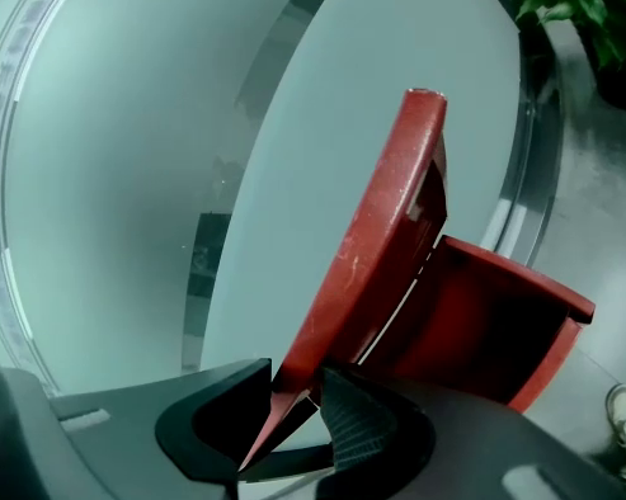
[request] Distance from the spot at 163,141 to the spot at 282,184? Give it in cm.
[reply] 17.2 cm
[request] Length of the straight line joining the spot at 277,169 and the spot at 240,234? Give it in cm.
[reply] 10.4 cm
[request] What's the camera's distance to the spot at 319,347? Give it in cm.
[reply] 8.5 cm
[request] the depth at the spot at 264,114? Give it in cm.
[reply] 22.3 cm
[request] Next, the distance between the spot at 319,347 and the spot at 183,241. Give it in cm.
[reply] 25.3 cm
